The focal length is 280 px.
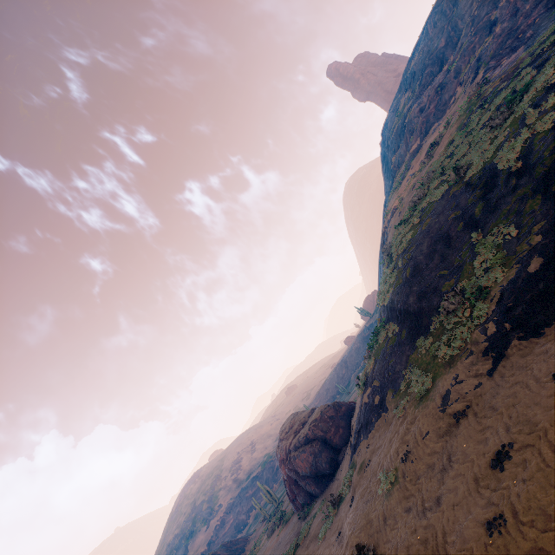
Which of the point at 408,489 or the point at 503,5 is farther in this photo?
the point at 503,5

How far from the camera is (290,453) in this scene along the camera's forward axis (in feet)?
71.3

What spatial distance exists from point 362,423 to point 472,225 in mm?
11616

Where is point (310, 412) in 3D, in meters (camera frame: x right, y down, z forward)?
(2.84, 11.46, 23.58)

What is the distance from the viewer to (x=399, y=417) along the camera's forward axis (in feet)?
38.5

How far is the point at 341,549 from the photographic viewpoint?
34.7 feet

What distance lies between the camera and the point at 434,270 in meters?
13.8

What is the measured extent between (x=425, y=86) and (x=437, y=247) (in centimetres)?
3665

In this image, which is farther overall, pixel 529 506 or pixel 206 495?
pixel 206 495

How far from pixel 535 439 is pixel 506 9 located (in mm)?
38147

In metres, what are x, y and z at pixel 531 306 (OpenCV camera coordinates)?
(7.69, 0.88, 8.41)

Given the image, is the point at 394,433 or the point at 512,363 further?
the point at 394,433

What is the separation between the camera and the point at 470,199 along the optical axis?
1341cm

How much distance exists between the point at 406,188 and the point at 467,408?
82.1ft

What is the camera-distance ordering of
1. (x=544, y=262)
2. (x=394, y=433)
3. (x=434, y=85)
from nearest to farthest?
(x=544, y=262) < (x=394, y=433) < (x=434, y=85)

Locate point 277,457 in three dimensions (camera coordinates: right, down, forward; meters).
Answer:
(-0.04, 15.91, 24.53)

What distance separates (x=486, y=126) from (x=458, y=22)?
101 ft

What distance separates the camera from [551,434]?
548 centimetres

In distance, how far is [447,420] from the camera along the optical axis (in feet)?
28.4

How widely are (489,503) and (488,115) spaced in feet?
63.7

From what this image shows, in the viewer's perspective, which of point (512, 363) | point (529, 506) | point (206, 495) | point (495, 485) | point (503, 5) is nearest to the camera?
point (529, 506)

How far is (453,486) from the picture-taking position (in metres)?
6.95

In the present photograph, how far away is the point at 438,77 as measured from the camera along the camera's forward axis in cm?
3469
